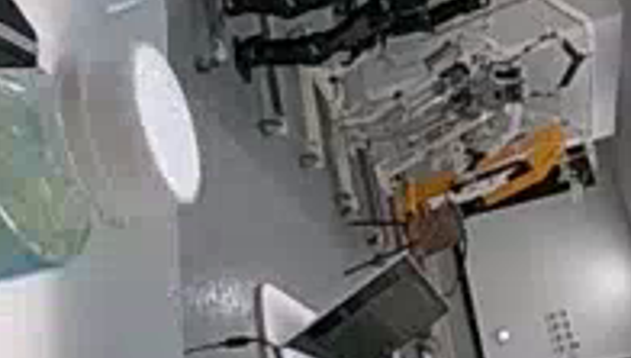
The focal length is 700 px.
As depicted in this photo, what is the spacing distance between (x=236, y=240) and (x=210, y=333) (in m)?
0.527

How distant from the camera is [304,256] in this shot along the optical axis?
3609 mm

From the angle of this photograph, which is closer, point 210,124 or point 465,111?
point 210,124

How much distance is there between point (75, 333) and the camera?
1.258 ft

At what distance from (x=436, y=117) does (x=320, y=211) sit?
114.1cm

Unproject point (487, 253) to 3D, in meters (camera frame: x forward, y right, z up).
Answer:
(6.777, 1.693, -0.731)

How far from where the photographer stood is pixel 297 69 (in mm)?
4333

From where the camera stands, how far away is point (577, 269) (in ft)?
21.294

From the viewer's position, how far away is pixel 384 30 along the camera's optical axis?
3327 mm

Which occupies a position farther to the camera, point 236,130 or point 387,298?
point 236,130

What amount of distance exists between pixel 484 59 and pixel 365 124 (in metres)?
0.961

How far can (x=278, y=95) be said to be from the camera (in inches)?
145.04

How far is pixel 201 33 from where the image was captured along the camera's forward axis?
3065mm

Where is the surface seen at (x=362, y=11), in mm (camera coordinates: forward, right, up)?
(3314, 219, 765)

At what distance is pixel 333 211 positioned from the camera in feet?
14.400

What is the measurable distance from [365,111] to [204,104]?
2040mm

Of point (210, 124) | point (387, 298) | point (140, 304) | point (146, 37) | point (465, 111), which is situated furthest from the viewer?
point (465, 111)

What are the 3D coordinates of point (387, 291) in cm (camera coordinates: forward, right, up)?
(107.5, 11.3, -17.6)

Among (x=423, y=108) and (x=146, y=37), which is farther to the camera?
(x=423, y=108)

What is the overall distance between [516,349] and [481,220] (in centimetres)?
132.2

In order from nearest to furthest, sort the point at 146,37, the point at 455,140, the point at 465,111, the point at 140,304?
the point at 140,304 → the point at 146,37 → the point at 465,111 → the point at 455,140

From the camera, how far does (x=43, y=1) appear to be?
0.451m

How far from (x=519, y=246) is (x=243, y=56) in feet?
13.944
